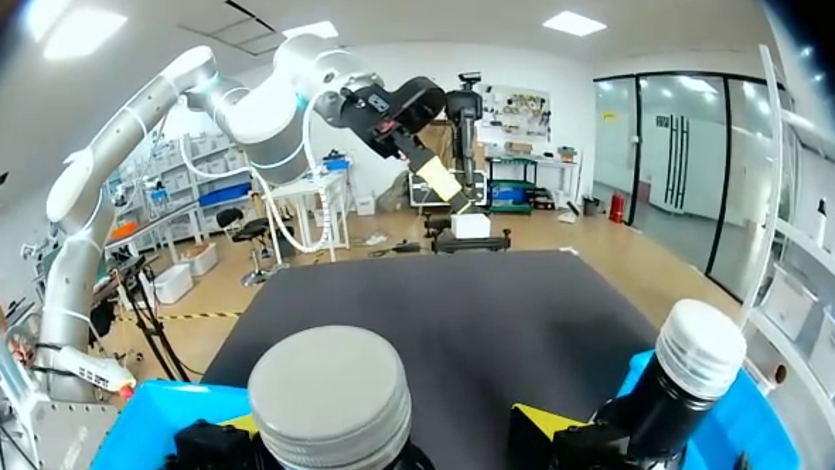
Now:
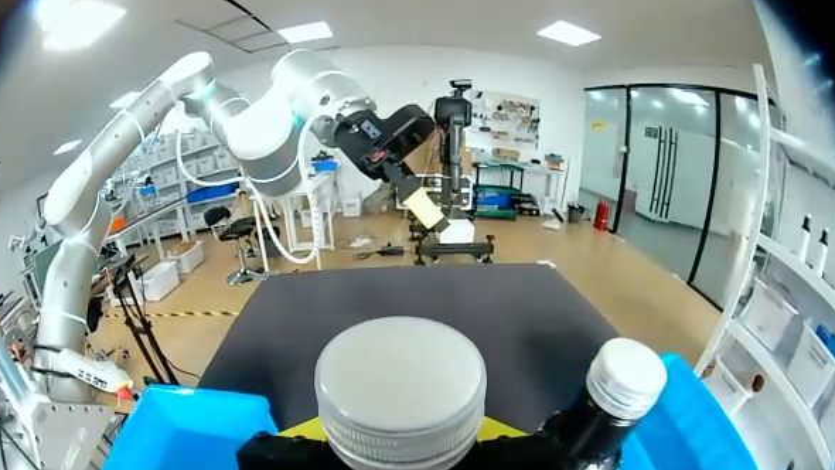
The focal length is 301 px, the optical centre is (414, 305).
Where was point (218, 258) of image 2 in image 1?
[232, 260]
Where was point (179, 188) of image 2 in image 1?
[190, 192]
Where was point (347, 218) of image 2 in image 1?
[361, 217]
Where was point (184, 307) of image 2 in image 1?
[198, 309]
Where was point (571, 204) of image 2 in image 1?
[585, 197]
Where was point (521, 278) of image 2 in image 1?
[543, 265]
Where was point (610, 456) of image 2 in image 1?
[678, 452]
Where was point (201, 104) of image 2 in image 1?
[204, 97]
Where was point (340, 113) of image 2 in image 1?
[345, 88]
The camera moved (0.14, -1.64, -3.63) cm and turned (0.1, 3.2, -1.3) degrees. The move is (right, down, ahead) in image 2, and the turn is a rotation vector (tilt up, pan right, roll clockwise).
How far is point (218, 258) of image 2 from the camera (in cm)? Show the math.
In image 1: (232, 260)
Lens distortion: too large to triangulate
Depth by eye ≈ 264.6 cm
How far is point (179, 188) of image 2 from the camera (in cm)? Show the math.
In image 1: (190, 192)
Lens distortion: too large to triangulate
Depth by eye ≈ 320.6 cm
